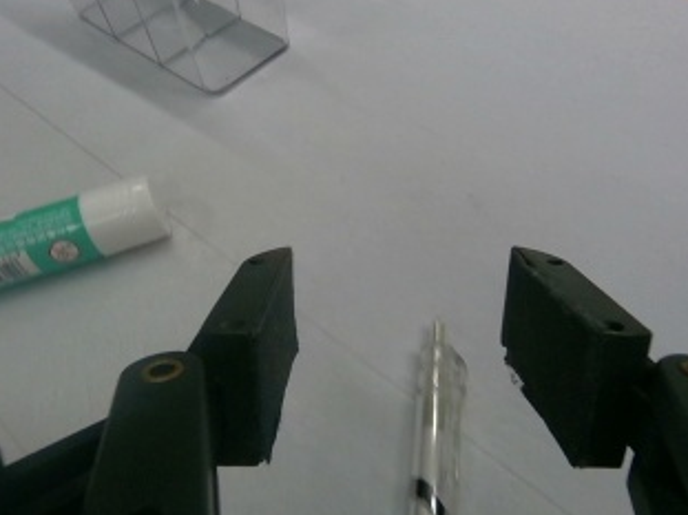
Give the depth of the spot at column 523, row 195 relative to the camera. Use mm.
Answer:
Roughly 206 mm.
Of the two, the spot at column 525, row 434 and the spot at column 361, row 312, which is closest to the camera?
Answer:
The spot at column 525, row 434.
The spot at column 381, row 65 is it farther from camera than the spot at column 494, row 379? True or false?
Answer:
True.
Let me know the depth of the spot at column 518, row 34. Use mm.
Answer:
Roughly 267 mm.
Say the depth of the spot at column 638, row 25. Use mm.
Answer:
Roughly 268 mm.
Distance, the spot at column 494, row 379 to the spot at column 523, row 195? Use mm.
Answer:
Roughly 85 mm.
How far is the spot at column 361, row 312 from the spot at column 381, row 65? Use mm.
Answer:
Roughly 146 mm.
